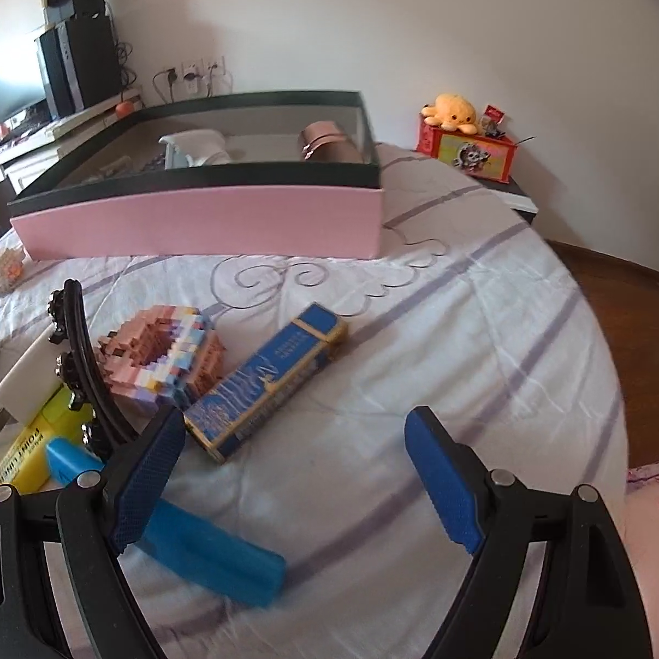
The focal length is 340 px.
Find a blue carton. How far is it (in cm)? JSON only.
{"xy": [267, 381], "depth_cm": 12.6}
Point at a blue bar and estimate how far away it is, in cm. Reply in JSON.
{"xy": [201, 550], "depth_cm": 8.0}
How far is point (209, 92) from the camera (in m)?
1.039
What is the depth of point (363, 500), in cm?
10.3
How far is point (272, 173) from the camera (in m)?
0.160
